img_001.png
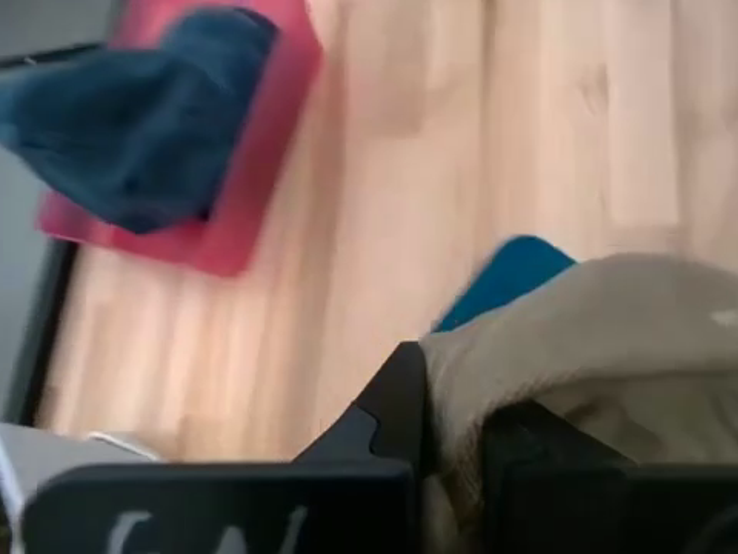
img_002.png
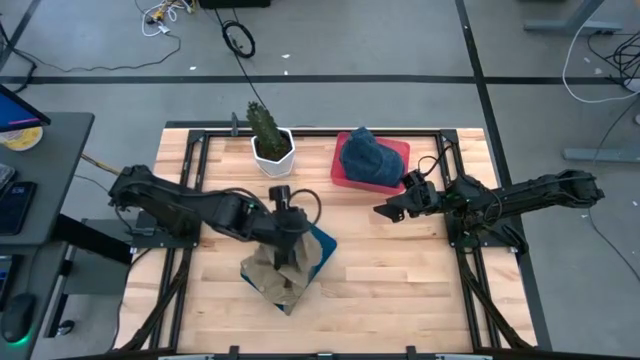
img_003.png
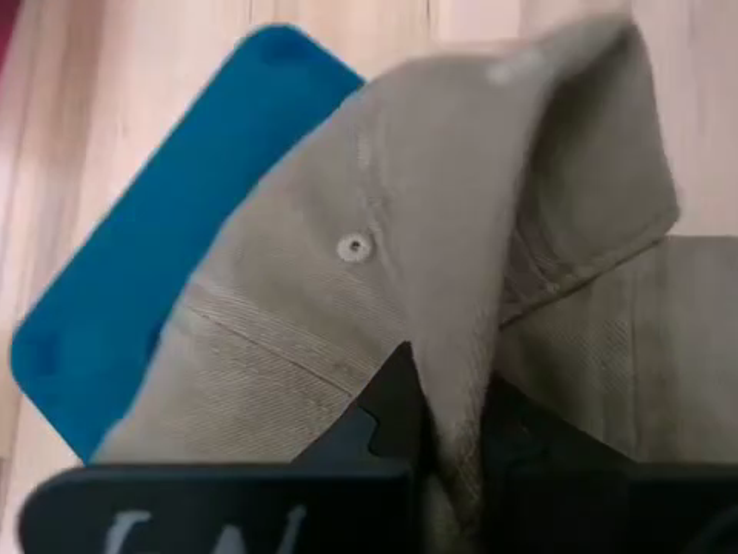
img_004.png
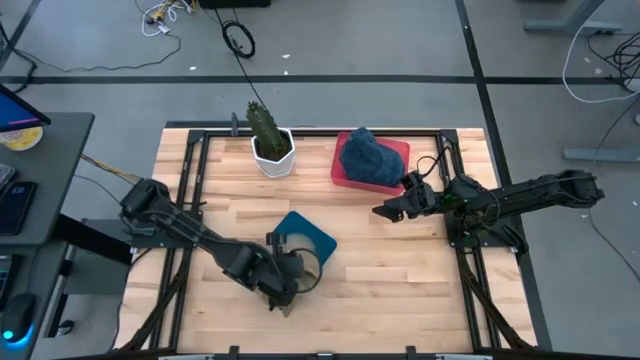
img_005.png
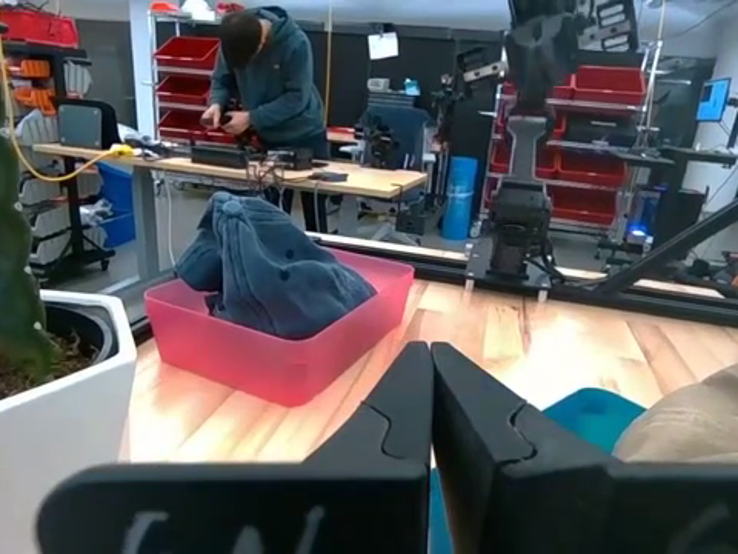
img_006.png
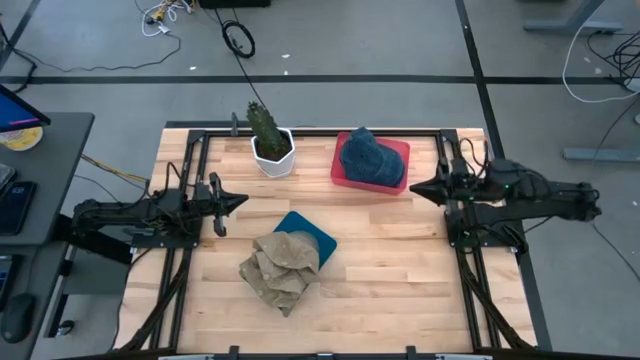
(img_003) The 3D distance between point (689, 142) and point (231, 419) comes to 22.9 cm.
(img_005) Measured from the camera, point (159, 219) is 310.3 cm away.
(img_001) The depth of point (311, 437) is 36.8 cm.
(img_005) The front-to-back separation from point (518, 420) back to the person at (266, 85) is 249.3 cm.
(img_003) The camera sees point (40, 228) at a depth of 30.4 cm.
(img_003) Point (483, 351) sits 8.5 cm from the camera.
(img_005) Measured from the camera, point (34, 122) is 264.4 cm away.
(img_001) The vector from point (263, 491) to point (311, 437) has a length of 35.1 cm.
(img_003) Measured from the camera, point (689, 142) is 22.3 cm away.
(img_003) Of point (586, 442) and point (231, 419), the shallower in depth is point (586, 442).
